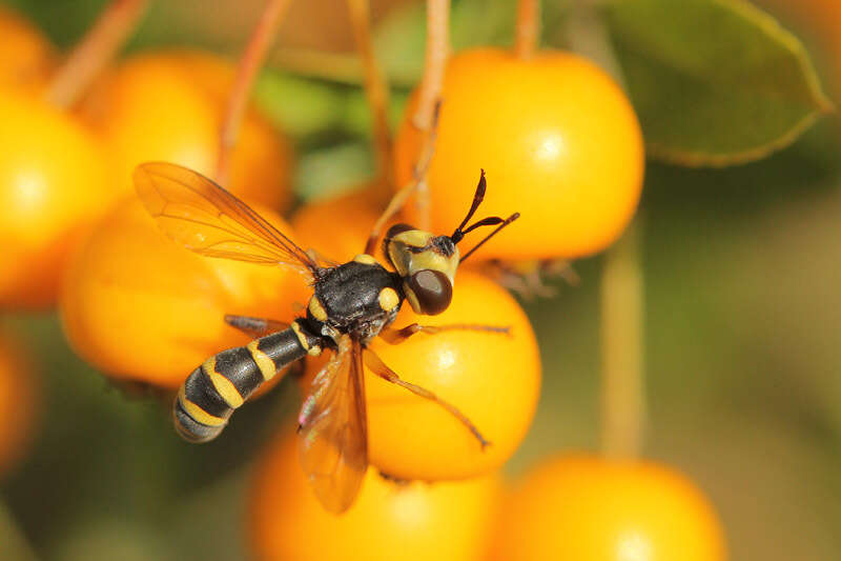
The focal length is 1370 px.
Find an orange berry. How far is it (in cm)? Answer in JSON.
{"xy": [163, 300], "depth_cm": 4.9}
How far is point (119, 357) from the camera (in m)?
0.049
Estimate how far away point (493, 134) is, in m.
0.048
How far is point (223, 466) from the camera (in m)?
0.071
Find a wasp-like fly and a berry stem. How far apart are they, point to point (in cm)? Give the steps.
Wasp-like fly: at (321, 329), depth ≈ 5.3 cm
Berry stem: at (622, 349), depth ≈ 6.1 cm
Offset in the image plane ≈ 1.3 cm
Depth offset = 6.1 − 5.3 = 0.8 cm
Straight-line distance = √(offset in the image plane² + depth offset²) = √(1.3² + 0.8²) = 1.5 cm
